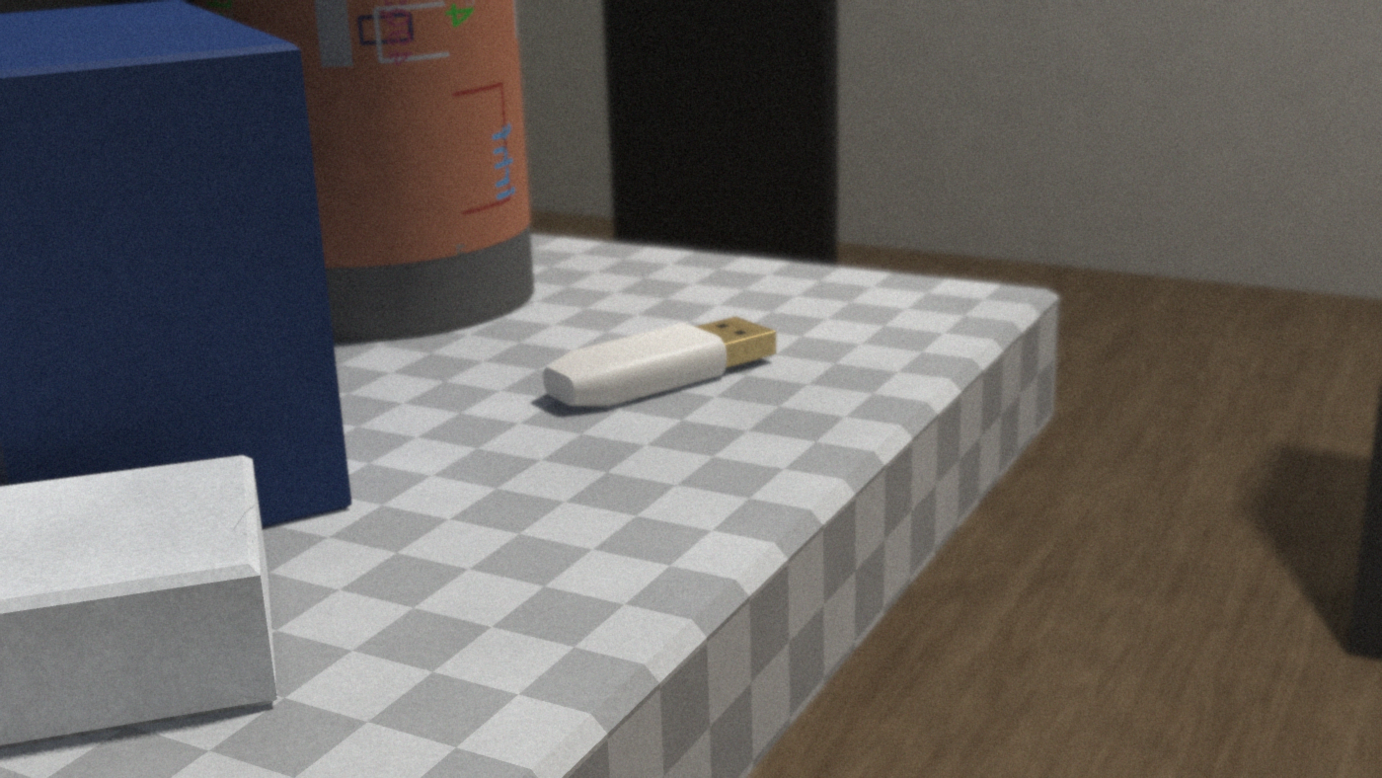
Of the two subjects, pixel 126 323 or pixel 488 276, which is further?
pixel 488 276

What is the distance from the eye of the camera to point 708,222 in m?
2.42

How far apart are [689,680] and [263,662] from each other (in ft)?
0.16

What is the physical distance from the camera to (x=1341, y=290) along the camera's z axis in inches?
120.51

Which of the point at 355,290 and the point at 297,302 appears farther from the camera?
the point at 355,290

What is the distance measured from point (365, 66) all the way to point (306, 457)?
92 millimetres

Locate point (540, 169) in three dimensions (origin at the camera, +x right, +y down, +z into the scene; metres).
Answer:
(-0.372, -0.542, 3.899)

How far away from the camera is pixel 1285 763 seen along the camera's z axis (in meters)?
1.58

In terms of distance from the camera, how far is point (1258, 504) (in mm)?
2167

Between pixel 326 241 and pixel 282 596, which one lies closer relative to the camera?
pixel 282 596

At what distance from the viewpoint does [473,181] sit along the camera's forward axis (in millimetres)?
301

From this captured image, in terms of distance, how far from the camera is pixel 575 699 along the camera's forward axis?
17.7 centimetres

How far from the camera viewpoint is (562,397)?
0.26m

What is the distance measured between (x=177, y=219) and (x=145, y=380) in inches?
0.86

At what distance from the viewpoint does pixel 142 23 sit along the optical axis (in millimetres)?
233

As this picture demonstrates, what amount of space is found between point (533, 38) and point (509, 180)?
3586 mm

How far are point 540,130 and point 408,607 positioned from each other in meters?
3.74

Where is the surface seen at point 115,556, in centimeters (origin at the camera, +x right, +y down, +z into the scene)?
(-6.4, 1.8, 17.4)

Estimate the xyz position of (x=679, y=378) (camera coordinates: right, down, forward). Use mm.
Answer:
(-2, -2, 269)

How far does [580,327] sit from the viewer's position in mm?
307

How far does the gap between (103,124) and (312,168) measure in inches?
1.06
